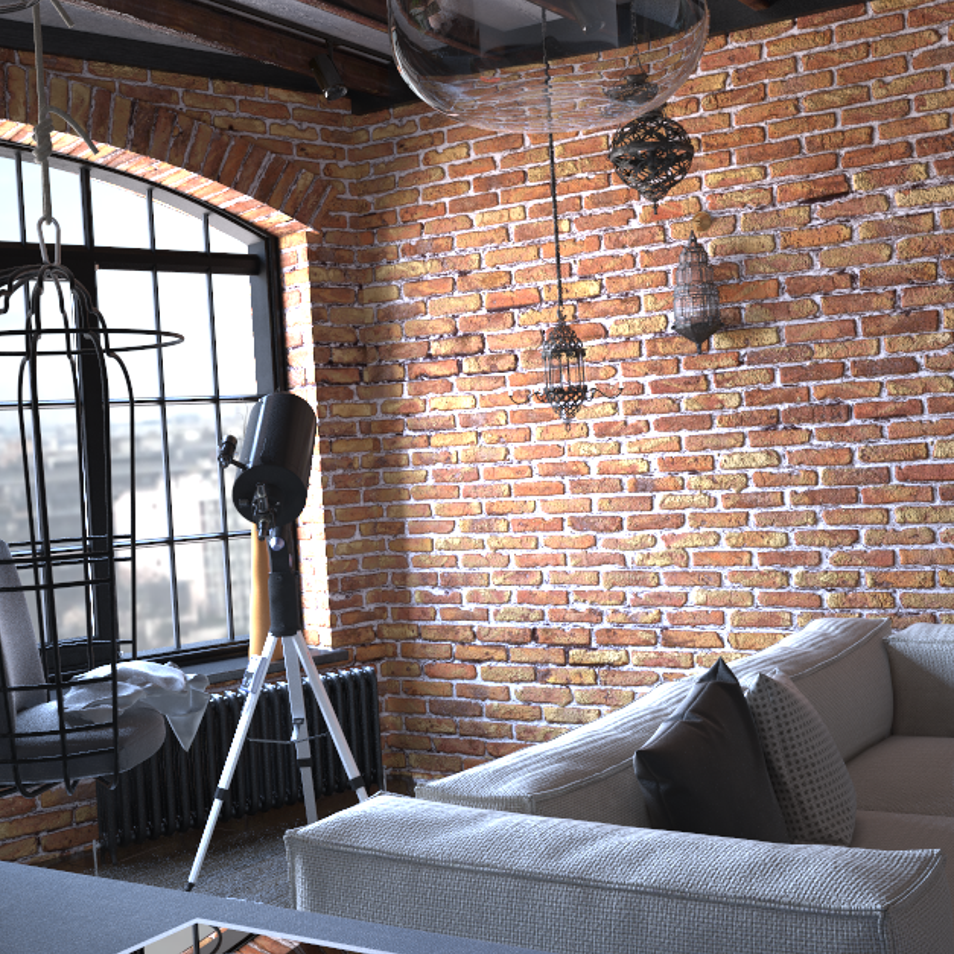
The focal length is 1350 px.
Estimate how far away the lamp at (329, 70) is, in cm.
473.1
